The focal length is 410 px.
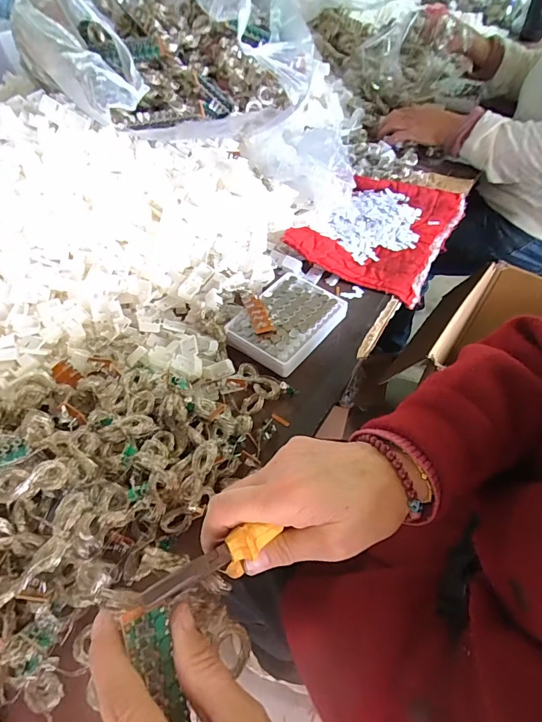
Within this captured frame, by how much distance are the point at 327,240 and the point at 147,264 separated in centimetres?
26.3

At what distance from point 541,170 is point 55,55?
741mm

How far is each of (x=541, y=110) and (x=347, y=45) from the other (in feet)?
1.70

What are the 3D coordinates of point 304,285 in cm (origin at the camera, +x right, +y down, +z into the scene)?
(4.3, -9.7, 52.3)

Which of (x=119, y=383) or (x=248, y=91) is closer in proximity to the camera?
(x=119, y=383)

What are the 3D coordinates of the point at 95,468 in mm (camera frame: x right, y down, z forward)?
(-156, 96, 363)

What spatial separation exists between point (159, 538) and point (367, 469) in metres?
0.21

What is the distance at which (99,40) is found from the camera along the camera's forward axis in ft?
1.89

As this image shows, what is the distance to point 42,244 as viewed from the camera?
484mm

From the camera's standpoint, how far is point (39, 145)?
0.50 meters

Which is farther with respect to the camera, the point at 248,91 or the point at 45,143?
the point at 248,91

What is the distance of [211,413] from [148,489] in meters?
0.10

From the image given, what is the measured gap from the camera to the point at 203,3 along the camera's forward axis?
1.902ft

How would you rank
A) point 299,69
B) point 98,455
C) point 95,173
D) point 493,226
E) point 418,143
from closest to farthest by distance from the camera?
point 98,455 < point 95,173 < point 299,69 < point 418,143 < point 493,226

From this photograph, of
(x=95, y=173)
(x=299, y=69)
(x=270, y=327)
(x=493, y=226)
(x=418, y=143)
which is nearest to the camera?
(x=270, y=327)

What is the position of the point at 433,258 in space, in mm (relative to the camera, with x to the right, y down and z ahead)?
(244, -154, 610)

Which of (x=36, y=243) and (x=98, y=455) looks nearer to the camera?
(x=98, y=455)

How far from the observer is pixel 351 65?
101.2 centimetres

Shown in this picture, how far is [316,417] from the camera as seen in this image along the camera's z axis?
44.6 centimetres

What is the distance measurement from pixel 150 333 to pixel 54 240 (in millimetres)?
159

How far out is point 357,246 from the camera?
620 mm

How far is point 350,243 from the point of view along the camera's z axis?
0.62 m

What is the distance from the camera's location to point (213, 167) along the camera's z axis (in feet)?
1.84
